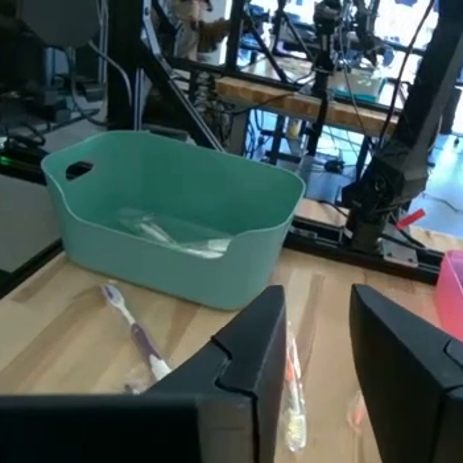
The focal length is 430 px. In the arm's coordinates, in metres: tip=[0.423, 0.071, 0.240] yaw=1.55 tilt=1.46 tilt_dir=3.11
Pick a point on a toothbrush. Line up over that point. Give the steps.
Toothbrush: at (153, 362)
Spot straight below the gripper: below the picture
Gap right in the picture ≈ -0.099 m
Gap up in the picture ≈ 0.208 m
Picture right, in the arm's axes = (cos(yaw), sin(yaw)) = (cos(1.55), sin(1.55)) = (0.021, 1.000)
Picture up, in the arm's axes = (-sin(yaw), cos(yaw)) = (-1.000, 0.021)
Move = gap right × picture right + gap up × picture up = -0.099 × (0.021, 1.000) + 0.208 × (-1.000, 0.021) = (-0.210, -0.095) m
New position = tip + move = (0.423, 0.071) + (-0.210, -0.095) = (0.213, -0.024) m
Length of the move = √((-0.210)² + (-0.095)²) = 0.230 m
Lined up to begin with (within 0.02 m)? 0.230 ≥ 0.02, so no
